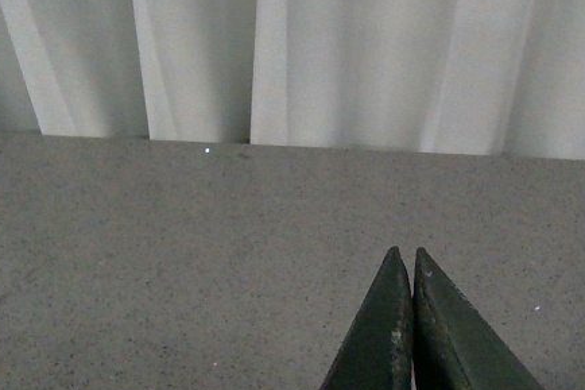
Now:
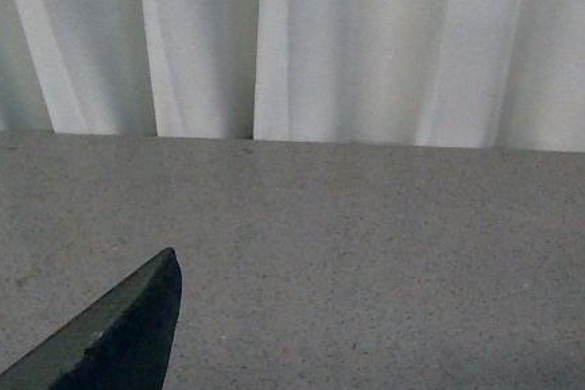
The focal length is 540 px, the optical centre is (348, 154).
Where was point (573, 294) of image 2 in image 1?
out of view
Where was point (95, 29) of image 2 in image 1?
[83, 27]
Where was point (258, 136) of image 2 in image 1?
[255, 141]
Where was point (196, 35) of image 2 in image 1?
[189, 35]
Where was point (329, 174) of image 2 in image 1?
[329, 182]
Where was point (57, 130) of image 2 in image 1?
[44, 132]
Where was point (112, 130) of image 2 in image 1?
[102, 132]
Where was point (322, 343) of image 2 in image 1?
[320, 372]
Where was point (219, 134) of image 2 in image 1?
[213, 138]
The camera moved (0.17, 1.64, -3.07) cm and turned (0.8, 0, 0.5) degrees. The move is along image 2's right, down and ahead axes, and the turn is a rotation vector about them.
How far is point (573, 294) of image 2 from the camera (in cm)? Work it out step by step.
Match in image 1: out of view, so can't triangulate
Estimated depth ~ 46.0 cm
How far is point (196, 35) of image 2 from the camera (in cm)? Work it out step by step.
Match in image 1: (189, 35)
Lens distortion: small
With the camera's turn undone = (189, 35) rotated by (-0.8, 0, -0.5) degrees = (188, 44)
Shift in y = 44 - 35 = 9 px, too small to triangulate
Estimated depth ~ 59.7 cm
